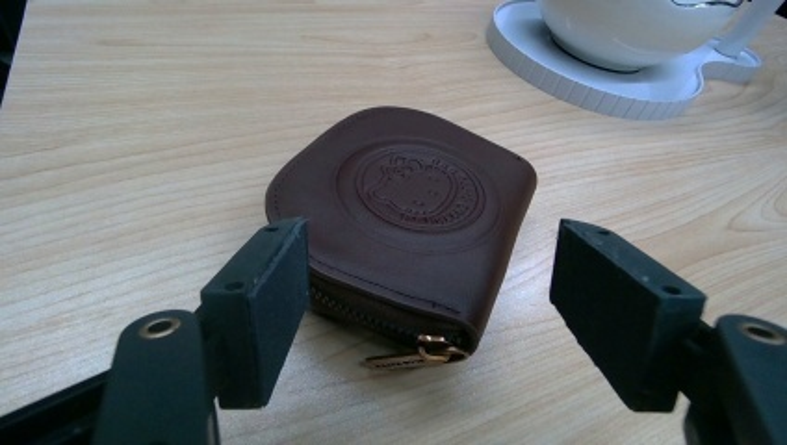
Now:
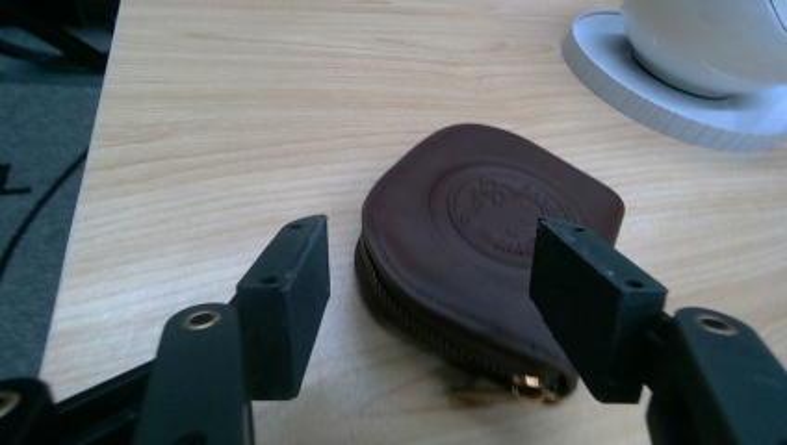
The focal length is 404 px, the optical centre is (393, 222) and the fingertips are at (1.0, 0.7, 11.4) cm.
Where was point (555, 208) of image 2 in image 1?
[463, 177]
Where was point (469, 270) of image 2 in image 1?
[374, 240]
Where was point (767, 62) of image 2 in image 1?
[672, 35]
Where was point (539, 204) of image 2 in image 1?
[447, 175]
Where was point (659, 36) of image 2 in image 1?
[573, 18]
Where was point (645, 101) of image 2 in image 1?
[562, 78]
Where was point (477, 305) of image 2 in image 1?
[381, 271]
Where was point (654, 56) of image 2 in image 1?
[569, 37]
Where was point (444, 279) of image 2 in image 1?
[348, 250]
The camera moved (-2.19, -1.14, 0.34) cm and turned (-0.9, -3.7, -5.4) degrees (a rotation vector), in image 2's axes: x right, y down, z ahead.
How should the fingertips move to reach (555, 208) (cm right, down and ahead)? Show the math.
In image 1: (463, 177)
Lens distortion: small
With the camera's turn undone = (463, 177) rotated by (0.9, 3.7, 5.4) degrees = (495, 178)
Shift in x = 495 - 555 = -60 px
Pixels from centre = 495 - 393 = 102 px
Depth = (focal length * move right - pixels from centre * move ahead) / shift = (404 * (-2.19) - 102 * 0.34) / (-60) = (-884.76 - 34.68) / (-60) = -919.44 / (-60) = 15.3 cm
Right of the camera = (x - centre x) * depth / focal length = (555 - 393) * 15.3 / 404 = 6.1 cm
Down from the camera = (y - centre y) * depth / focal length = (208 - 222) * 15.3 / 404 = -0.5 cm
Offset = (right, down, depth) - fingertips = (6.1, -0.5, 15.3) - (1.0, 0.7, 11.4) = (5.1, -1.2, 3.9) cm
Would the fingertips close on that exact spot? no
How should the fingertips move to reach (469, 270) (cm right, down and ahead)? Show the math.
In image 1: (374, 240)
Lens distortion: small
With the camera's turn undone = (374, 240) rotated by (0.9, 3.7, 5.4) degrees = (399, 233)
Shift in x = 399 - 469 = -70 px
Pixels from centre = 399 - 393 = 6 px
Depth = (focal length * move right - pixels from centre * move ahead) / shift = (404 * (-2.19) - 6 * 0.34) / (-70) = (-884.76 - 2.04) / (-70) = -886.8 / (-70) = 12.7 cm
Right of the camera = (x - centre x) * depth / focal length = (469 - 393) * 12.7 / 404 = 2.4 cm
Down from the camera = (y - centre y) * depth / focal length = (270 - 222) * 12.7 / 404 = 1.5 cm
Offset = (right, down, depth) - fingertips = (2.4, 1.5, 12.7) - (1.0, 0.7, 11.4) = (1.4, 0.8, 1.3) cm
Would the fingertips close on that exact spot? maybe
